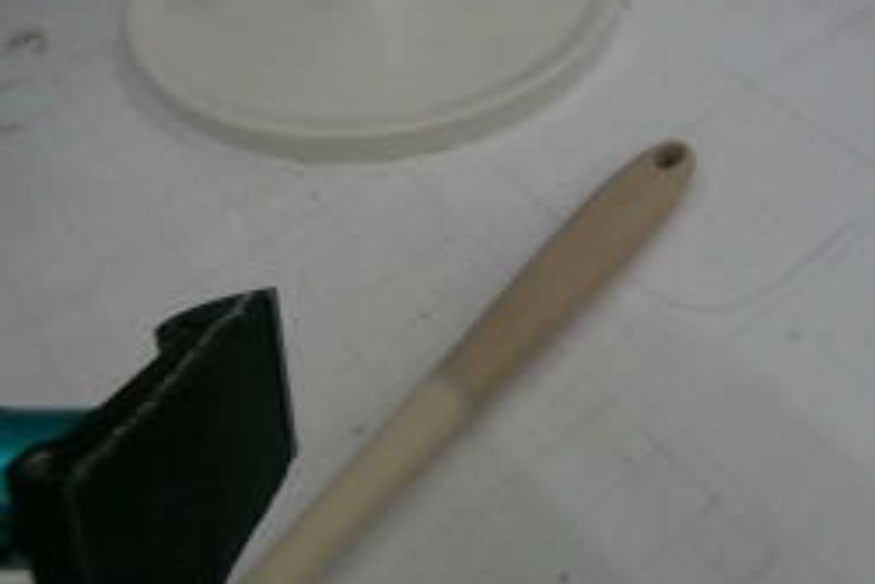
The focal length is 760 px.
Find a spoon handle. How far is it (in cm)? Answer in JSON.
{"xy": [502, 344], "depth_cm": 21.4}
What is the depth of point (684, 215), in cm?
24.8
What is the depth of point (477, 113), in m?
0.265
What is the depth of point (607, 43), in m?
0.297
